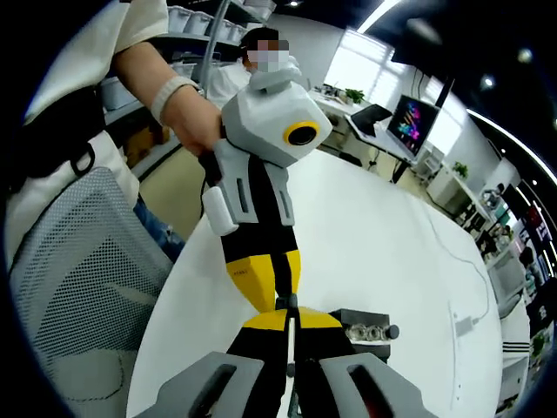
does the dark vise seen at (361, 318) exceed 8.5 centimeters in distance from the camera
Yes
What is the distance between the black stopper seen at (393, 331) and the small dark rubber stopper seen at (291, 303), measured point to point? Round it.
approx 15 centimeters
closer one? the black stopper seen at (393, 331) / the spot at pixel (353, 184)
I'd say the black stopper seen at (393, 331).
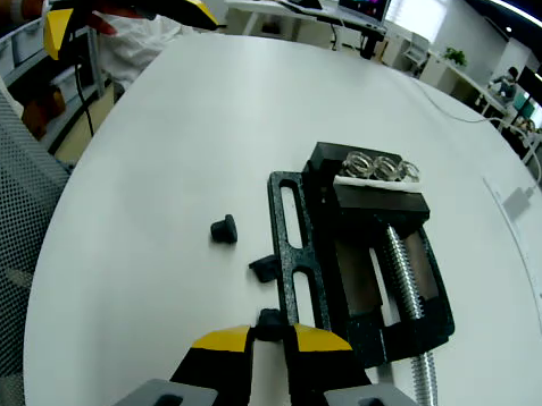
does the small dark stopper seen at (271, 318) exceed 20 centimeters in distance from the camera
No
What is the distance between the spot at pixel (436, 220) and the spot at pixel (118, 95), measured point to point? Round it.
approx 111 centimeters
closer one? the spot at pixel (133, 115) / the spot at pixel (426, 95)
I'd say the spot at pixel (133, 115).
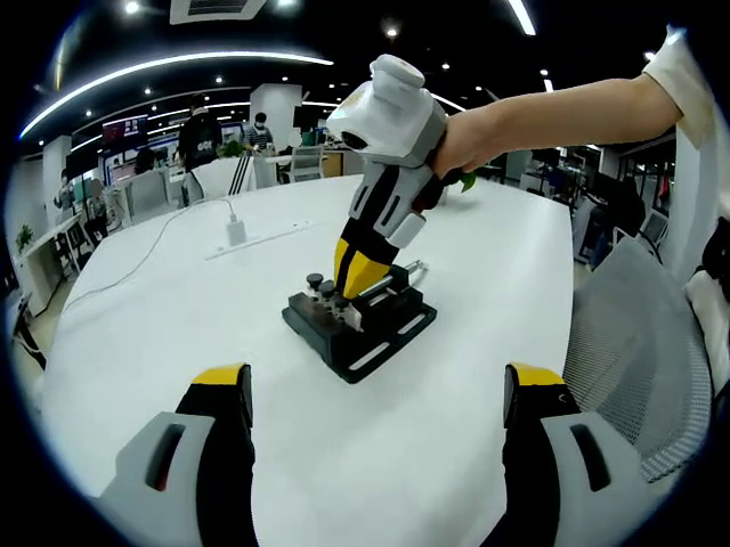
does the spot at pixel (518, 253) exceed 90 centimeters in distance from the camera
No
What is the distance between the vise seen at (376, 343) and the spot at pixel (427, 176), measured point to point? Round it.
approx 18 centimeters
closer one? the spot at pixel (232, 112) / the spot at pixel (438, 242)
I'd say the spot at pixel (438, 242).
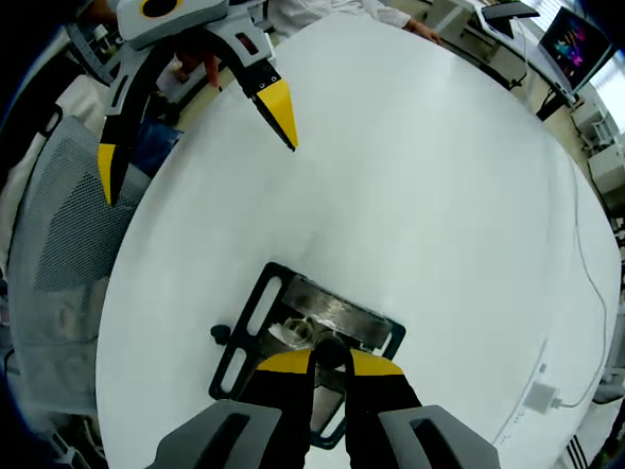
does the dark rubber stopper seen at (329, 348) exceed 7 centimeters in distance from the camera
Yes
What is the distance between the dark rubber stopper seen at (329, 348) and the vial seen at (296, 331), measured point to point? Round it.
approx 3 centimeters
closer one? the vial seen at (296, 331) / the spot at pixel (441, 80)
I'd say the vial seen at (296, 331).
